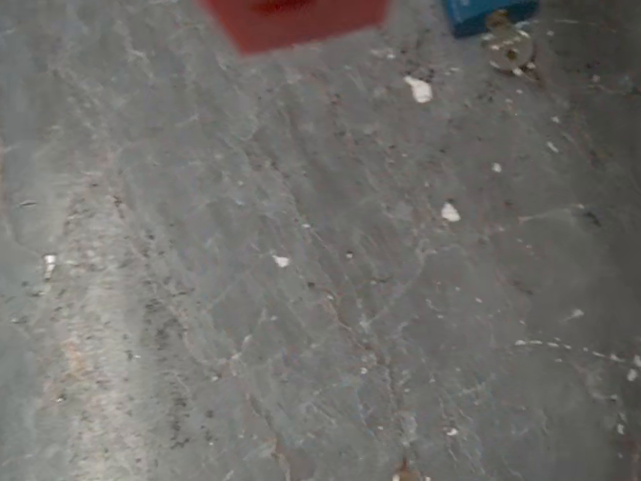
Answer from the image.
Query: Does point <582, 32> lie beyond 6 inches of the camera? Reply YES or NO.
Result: YES
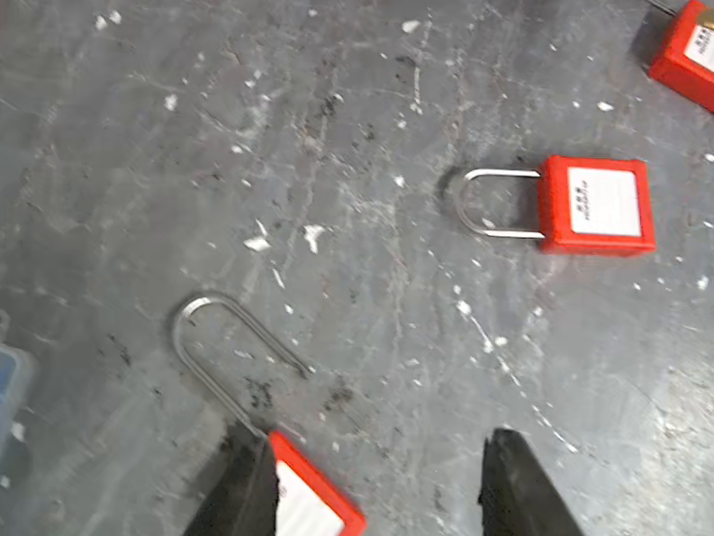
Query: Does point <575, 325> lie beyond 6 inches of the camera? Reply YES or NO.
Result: YES
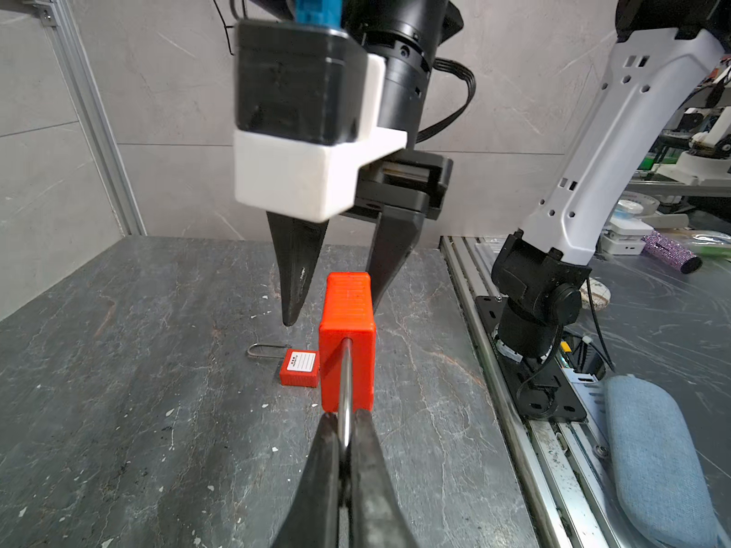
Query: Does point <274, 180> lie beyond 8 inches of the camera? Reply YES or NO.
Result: NO
